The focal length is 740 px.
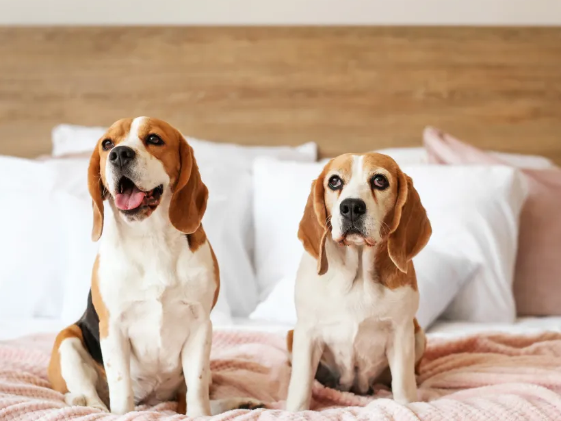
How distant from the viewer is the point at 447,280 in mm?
1920

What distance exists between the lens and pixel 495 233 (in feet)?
6.79

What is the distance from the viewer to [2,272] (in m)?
2.17

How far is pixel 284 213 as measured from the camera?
2200 millimetres

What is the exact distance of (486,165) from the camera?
2205 millimetres

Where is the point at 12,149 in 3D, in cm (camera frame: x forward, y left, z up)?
(263, 94, 21)

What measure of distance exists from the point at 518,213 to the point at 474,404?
1.05 meters

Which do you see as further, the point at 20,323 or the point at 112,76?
the point at 112,76

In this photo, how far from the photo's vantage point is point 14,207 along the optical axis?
2.25 m

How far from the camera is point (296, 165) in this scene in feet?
7.44

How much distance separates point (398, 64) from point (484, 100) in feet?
1.08

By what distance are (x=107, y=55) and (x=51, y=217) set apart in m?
0.69

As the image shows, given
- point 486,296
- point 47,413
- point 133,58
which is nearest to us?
point 47,413

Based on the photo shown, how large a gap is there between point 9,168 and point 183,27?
30.4 inches

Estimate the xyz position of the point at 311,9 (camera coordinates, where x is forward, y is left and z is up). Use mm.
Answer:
(2658, -111, 715)

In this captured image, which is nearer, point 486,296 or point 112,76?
point 486,296

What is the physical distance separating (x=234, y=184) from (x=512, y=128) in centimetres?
106

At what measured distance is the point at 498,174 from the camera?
2.12 meters

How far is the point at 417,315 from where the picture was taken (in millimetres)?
1865

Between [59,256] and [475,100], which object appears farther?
[475,100]

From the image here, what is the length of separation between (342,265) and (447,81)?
1.52 m

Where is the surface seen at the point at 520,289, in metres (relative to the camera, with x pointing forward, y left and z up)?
(2.19, -0.72, -0.24)

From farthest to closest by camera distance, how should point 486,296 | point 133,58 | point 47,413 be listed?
point 133,58
point 486,296
point 47,413
